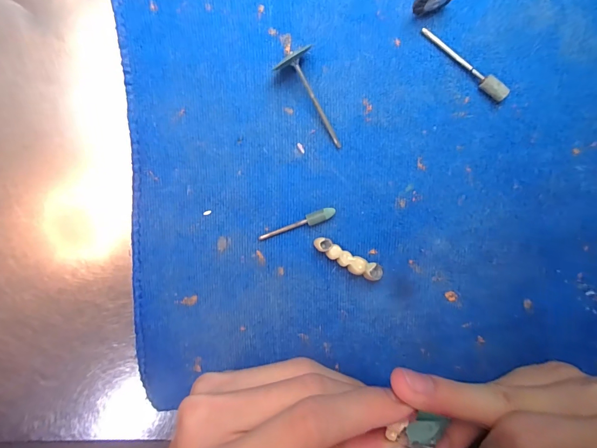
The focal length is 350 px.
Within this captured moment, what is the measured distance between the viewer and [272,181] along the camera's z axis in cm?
17.6

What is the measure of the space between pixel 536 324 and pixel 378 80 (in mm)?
152

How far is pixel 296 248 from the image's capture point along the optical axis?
0.594 feet

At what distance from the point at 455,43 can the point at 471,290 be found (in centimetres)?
12.2

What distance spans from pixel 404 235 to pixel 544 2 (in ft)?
0.403

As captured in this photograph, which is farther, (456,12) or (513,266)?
(513,266)

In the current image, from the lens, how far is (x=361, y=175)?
17.3cm

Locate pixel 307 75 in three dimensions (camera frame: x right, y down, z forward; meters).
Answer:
(0.005, -0.071, 0.165)

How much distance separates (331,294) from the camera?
0.186m

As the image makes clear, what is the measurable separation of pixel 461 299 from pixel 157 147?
6.92 inches

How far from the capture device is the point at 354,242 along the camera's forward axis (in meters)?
0.179

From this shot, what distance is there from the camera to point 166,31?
16.4cm

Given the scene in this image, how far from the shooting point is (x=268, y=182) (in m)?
0.176

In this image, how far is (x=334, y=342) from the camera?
190 mm

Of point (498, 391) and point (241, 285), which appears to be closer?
point (498, 391)

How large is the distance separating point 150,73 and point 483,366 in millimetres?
232

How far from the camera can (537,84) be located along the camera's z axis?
6.42 inches

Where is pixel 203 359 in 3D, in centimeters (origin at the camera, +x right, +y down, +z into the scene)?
(-5.4, 7.7, 19.6)

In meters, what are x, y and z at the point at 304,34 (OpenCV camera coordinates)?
(0.003, -0.089, 0.162)

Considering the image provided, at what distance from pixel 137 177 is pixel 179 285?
2.37 inches
